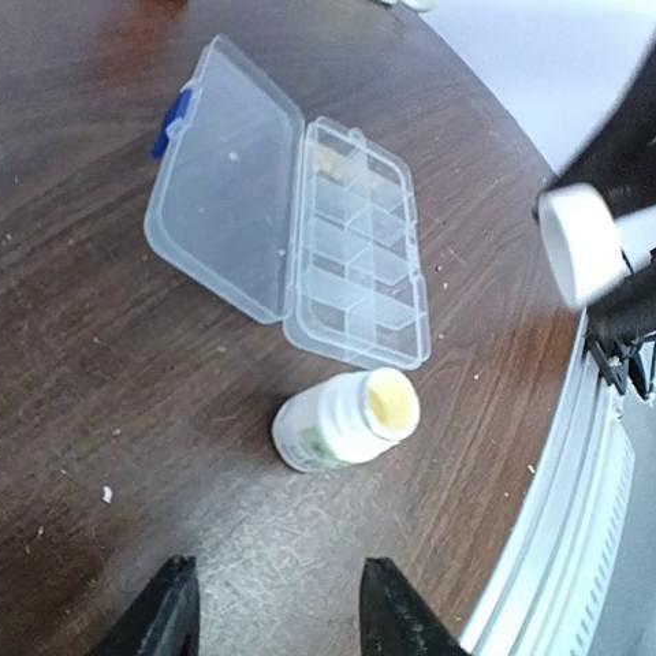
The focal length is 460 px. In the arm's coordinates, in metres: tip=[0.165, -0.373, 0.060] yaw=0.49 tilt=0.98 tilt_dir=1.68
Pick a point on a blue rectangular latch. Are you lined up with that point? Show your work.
Blue rectangular latch: pixel (176, 110)
Going straight down, the gripper lands at: (202, 570)
Gap right in the image ≈ -0.038 m
Gap up in the image ≈ 0.150 m
Image right, in the arm's axes = (cos(yaw), sin(yaw)) = (cos(0.49), sin(0.49)) = (0.882, 0.471)
Image up, in the arm's axes = (-sin(yaw), cos(yaw)) = (-0.471, 0.882)
Move = gap right × image right + gap up × image up = -0.038 × (0.882, 0.471) + 0.150 × (-0.471, 0.882) = (-0.104, 0.114) m
Target = tip + move = (0.165, -0.373) + (-0.104, 0.114) = (0.061, -0.259) m
Distance to move = √((-0.104)² + 0.114²) = 0.154 m
Lined up (within 0.02 m)? 0.154 ≥ 0.02, so no
